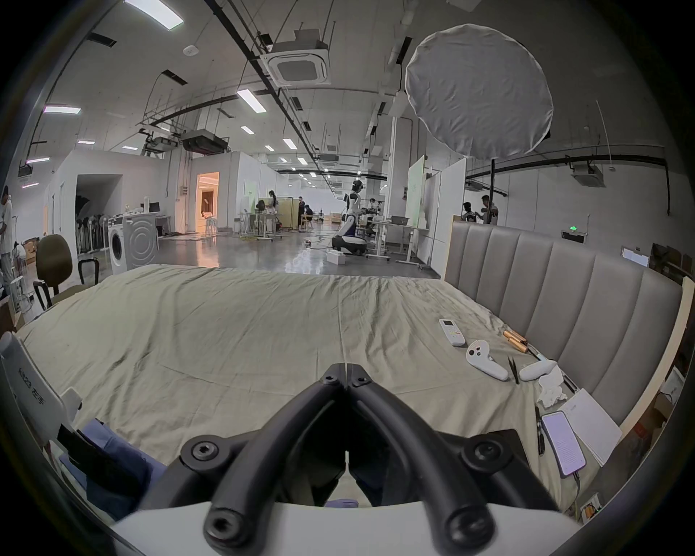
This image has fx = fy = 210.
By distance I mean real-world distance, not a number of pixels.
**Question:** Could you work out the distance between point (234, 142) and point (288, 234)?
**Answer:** Approx. 4.19 m

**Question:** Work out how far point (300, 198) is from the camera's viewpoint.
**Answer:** Approx. 6.59 m

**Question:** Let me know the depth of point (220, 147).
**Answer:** Approx. 5.22 m

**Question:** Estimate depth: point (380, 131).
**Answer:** Approx. 5.73 m

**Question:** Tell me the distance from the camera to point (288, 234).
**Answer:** Approx. 6.30 m

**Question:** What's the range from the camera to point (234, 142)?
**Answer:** Approx. 5.65 m

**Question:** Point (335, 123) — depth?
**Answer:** Approx. 6.01 m

